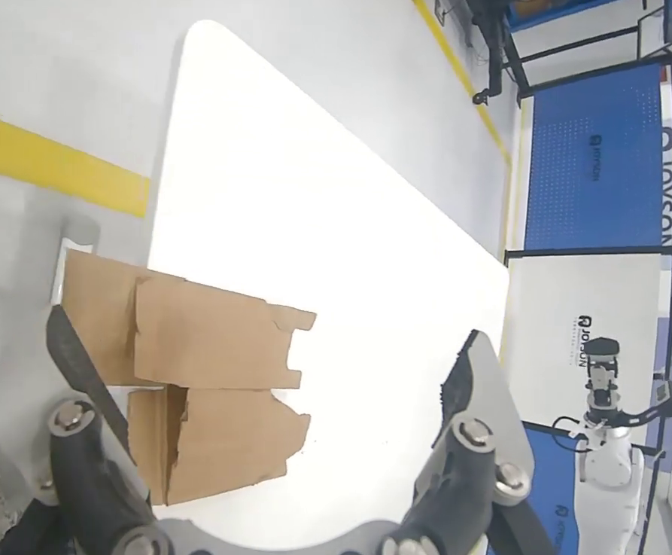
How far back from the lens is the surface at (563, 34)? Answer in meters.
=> I'd estimate 2.99 m.
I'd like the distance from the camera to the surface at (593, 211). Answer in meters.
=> Somewhere near 3.20 m.
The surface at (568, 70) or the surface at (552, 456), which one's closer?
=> The nearer one is the surface at (552, 456).
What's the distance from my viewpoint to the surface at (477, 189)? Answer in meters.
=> 2.79 m.
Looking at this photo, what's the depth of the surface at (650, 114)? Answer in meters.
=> It's roughly 3.11 m from the lens.
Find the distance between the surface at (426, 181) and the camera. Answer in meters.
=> Roughly 2.08 m.
